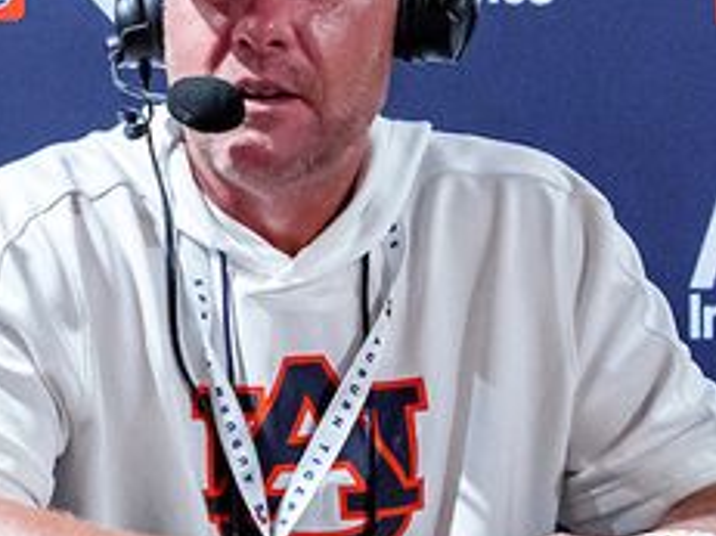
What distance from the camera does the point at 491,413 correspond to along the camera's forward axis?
193 cm

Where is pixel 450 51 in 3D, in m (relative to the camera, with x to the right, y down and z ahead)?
(0.08, -0.20, 1.94)

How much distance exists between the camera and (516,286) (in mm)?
1946

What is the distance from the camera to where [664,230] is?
108 inches

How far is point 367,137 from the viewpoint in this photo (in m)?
1.96

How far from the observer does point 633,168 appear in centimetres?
275

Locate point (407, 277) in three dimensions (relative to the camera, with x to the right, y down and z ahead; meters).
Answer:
(0.04, 0.01, 1.92)

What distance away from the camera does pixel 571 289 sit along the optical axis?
1.98 m

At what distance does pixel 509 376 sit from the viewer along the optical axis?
1934 mm

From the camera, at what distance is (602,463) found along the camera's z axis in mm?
1966

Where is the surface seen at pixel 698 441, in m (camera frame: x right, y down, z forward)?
(0.29, 0.15, 1.91)

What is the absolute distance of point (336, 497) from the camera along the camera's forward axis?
184 centimetres
